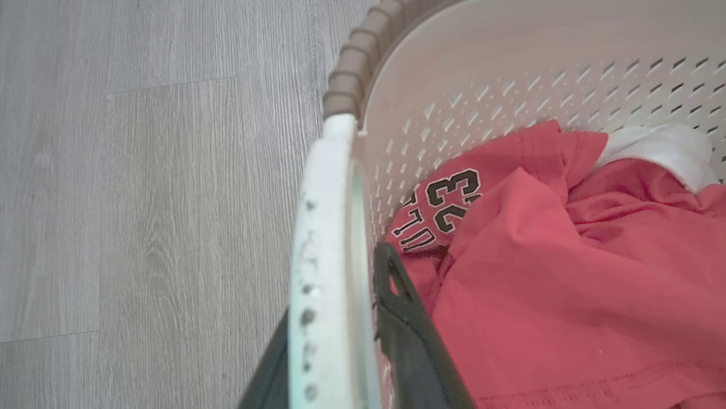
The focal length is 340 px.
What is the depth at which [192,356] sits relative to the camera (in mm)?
380

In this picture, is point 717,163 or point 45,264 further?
point 45,264

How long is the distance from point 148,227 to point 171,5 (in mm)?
338

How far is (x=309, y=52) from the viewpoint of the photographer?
48.0 cm

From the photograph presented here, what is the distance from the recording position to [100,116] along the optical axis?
0.458 meters

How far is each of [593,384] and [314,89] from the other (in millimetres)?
431

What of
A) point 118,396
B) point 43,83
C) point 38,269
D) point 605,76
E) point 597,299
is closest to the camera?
point 597,299

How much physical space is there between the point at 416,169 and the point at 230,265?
30.0 cm

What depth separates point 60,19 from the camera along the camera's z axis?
499mm

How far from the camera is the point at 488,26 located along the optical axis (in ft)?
0.435

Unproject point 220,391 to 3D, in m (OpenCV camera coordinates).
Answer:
(-0.158, 0.206, 0.372)

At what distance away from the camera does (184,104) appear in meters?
0.458

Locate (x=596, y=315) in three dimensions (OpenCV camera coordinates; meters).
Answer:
(0.104, 0.049, 0.148)

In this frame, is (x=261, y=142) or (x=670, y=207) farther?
(x=261, y=142)

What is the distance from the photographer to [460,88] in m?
0.158

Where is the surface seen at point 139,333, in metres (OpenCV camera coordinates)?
(-0.256, 0.148, 0.386)

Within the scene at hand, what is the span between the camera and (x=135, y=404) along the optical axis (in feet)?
1.211

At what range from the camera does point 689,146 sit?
0.198 metres

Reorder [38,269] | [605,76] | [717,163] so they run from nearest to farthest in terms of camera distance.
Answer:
[605,76], [717,163], [38,269]

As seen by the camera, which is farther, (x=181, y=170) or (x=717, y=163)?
(x=181, y=170)

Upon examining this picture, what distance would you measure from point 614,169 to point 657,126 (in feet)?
0.130

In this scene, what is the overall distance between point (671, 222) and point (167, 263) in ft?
1.523

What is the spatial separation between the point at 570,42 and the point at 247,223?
36.5 cm
